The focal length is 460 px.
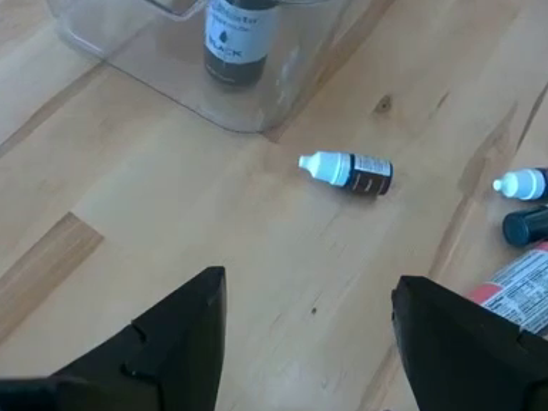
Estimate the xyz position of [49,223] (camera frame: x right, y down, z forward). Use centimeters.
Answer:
(-10.6, 0.9, 21.7)

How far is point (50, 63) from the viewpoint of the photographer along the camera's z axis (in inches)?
9.85

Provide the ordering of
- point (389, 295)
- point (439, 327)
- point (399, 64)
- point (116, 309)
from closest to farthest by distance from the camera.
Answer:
point (439, 327), point (116, 309), point (389, 295), point (399, 64)

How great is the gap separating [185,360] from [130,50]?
233 mm

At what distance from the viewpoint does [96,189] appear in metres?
0.227

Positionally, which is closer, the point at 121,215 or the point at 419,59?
the point at 121,215

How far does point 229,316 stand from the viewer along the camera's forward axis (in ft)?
0.707

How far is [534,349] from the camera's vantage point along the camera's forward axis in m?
0.069

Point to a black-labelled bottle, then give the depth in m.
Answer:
(238,27), 0.204 m

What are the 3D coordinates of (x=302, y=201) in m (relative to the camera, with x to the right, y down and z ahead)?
(0.015, -0.002, 0.246)

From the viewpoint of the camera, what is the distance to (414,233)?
25.1cm

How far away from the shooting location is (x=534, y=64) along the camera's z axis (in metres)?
0.322

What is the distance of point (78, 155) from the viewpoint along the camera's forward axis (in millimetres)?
232

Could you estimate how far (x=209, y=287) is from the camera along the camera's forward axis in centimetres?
9.2

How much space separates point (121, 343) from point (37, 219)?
174 millimetres

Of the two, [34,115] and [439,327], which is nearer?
[439,327]

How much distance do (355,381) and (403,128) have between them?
0.149 meters

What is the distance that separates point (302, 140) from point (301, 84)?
0.111 feet
